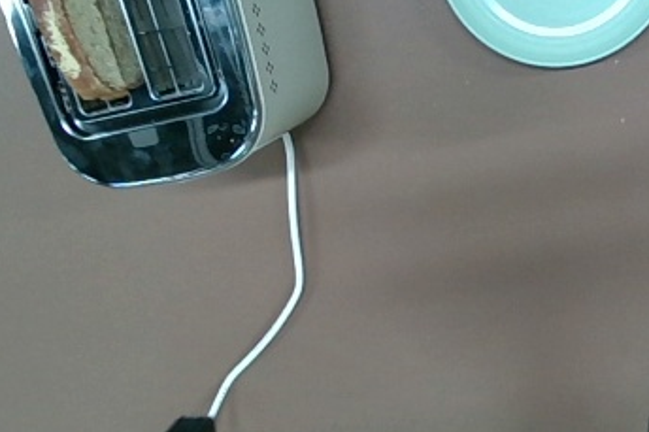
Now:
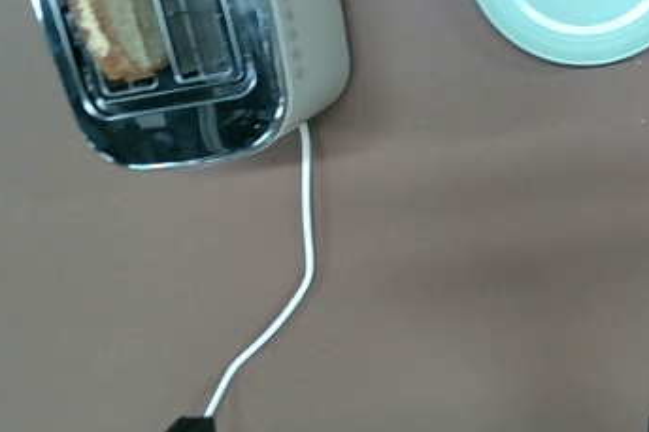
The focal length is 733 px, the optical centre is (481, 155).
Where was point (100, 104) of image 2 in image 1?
[78, 125]
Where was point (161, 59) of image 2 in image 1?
[135, 78]
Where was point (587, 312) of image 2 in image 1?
[577, 312]
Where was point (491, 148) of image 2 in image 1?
[473, 152]
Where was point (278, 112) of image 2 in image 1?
[252, 125]
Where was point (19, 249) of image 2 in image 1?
[14, 271]
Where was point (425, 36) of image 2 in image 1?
[403, 44]
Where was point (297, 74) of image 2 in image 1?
[270, 87]
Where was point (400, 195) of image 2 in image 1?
[386, 202]
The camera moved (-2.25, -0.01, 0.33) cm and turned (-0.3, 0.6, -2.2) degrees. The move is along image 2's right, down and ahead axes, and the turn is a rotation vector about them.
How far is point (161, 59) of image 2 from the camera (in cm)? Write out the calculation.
In image 1: (135, 78)
Lens distortion: small
With the camera's turn undone = (135, 78) rotated by (0.3, -0.6, 2.2) degrees = (129, 60)
Shift in x = 129 - 161 = -32 px
Pixels from centre = 129 - 481 = -352 px
Depth = (focal length * move right - pixels from centre * move ahead) / shift = (733 * (-2.25) - (-352) * 0.33) / (-32) = (-1649.25 - (-116.16)) / (-32) = -1533.09 / (-32) = 47.9 cm
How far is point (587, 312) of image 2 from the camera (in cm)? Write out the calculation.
In image 1: (577, 312)
Lens distortion: small
With the camera's turn undone = (577, 312) rotated by (0.3, -0.6, 2.2) degrees = (563, 311)
Shift in x = 563 - 587 = -24 px
Pixels from centre = 563 - 481 = 82 px
Depth = (focal length * move right - pixels from centre * move ahead) / shift = (733 * (-2.25) - 82 * 0.33) / (-24) = (-1649.25 - 27.06) / (-24) = -1676.31 / (-24) = 69.8 cm
